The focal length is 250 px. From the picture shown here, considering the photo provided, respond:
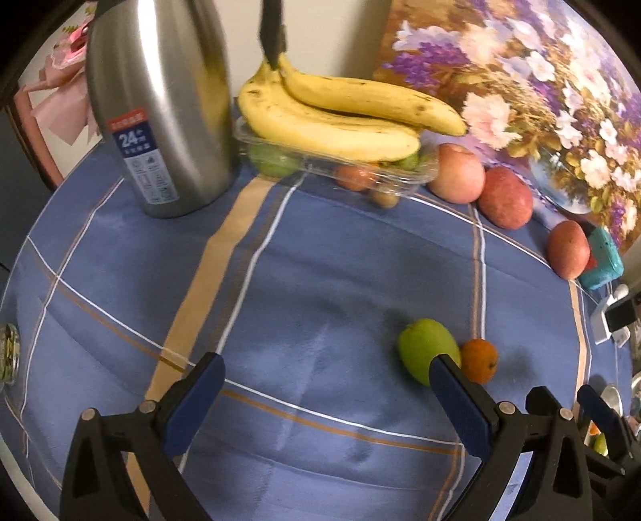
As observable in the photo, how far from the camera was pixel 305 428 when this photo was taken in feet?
0.461

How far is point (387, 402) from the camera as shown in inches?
5.99

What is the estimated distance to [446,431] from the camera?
0.144m

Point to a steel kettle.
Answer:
(160, 99)

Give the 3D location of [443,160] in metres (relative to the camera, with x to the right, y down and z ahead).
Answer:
(0.124, -0.126, 0.211)

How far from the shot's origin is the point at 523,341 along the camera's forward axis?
181 mm

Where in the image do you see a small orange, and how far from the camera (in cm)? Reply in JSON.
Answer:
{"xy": [479, 359], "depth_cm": 14.6}

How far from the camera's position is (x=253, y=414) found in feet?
0.460

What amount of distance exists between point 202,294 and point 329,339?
10.1cm

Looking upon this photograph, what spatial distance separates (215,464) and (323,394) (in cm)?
9.4

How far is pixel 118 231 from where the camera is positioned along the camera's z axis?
0.187 m

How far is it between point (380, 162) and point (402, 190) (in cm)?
3.1

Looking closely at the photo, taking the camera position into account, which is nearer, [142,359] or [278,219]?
[142,359]

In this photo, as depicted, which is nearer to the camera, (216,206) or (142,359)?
(142,359)

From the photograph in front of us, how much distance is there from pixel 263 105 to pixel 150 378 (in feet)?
0.773

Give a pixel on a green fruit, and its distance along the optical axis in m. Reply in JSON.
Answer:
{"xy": [427, 348], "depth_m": 0.141}

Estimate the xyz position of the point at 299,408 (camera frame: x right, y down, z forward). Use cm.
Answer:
(-1.6, 8.3, 14.6)

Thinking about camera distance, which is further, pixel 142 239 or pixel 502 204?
pixel 502 204

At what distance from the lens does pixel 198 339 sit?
0.157 meters

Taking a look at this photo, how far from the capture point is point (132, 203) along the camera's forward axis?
20.3 centimetres
